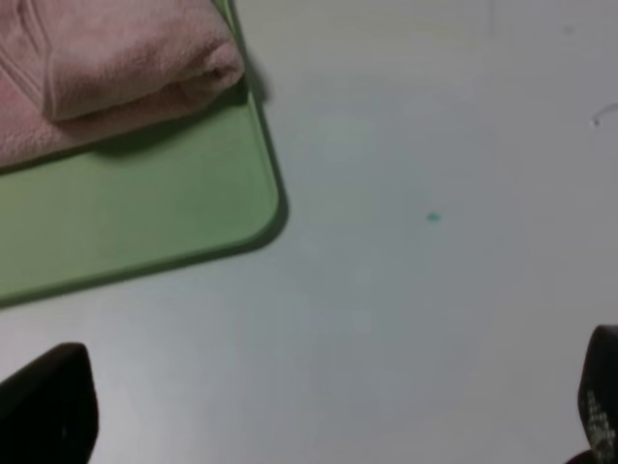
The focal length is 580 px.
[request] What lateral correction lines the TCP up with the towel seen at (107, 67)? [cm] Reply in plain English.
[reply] The sideways correction needed to align the end effector with the towel seen at (107, 67) is 12.8 cm left.
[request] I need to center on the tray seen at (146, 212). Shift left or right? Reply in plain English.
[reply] Aligning the TCP with the tray seen at (146, 212) requires a shift to the left.
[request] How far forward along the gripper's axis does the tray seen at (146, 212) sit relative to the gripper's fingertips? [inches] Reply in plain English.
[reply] Only counting the approach direction, the tray seen at (146, 212) is forward of the fingertip plane by 10.1 in.
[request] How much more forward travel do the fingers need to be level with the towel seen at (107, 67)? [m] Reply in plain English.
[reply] Along where the gripper points, the separation between its tips and the towel seen at (107, 67) is 0.273 m.
